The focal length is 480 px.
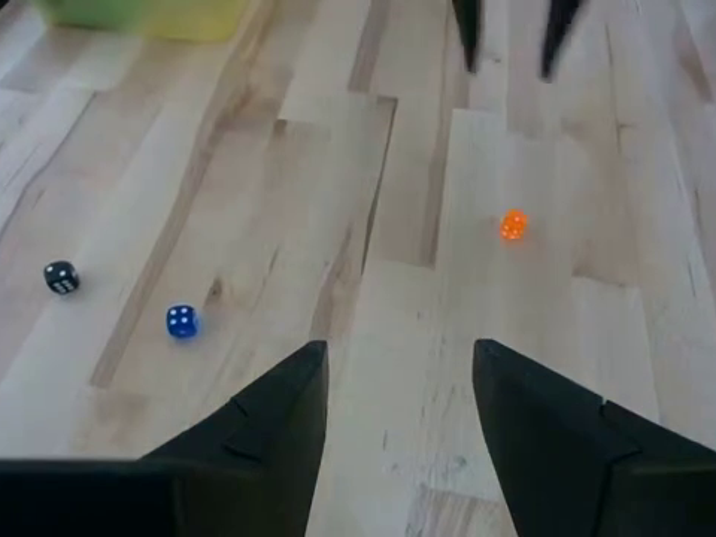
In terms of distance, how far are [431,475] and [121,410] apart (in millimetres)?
161

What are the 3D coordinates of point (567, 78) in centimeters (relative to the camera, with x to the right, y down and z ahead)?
(18.0, -16.3, 41.3)

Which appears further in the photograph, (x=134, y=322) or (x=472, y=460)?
(x=134, y=322)

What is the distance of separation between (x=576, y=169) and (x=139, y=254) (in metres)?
0.31

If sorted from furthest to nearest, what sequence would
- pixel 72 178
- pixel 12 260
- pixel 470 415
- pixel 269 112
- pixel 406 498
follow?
pixel 269 112
pixel 72 178
pixel 12 260
pixel 470 415
pixel 406 498

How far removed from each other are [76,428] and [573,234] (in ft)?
1.03

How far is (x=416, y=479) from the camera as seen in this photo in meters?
0.24

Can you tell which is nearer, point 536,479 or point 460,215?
point 536,479

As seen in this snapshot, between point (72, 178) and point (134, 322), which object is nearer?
point (134, 322)

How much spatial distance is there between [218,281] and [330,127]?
0.15m

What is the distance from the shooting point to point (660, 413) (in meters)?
0.26

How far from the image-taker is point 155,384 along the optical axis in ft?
0.84

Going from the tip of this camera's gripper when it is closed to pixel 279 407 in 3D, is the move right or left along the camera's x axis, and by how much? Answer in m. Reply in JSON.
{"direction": "left", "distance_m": 0.022}

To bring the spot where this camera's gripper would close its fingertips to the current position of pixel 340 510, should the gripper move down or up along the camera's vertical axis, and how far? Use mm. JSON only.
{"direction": "down", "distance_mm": 95}

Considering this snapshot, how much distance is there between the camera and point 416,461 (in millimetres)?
241

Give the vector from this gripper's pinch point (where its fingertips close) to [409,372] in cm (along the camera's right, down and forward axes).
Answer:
(1.8, 3.7, 15.6)

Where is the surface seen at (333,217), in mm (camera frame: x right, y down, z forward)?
(-16, -34, 321)

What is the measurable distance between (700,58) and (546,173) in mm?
233

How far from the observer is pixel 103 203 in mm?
317

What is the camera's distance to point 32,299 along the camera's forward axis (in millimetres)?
278

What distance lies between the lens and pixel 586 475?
0.06 metres

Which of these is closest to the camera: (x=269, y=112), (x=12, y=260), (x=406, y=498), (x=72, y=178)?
(x=406, y=498)

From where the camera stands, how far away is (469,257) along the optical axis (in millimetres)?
308

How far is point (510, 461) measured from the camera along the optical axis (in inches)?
3.39

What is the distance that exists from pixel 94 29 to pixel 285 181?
24.0 centimetres

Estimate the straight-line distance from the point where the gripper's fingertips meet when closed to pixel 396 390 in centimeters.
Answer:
15.8

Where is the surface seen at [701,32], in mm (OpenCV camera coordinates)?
(334, -229, 464)
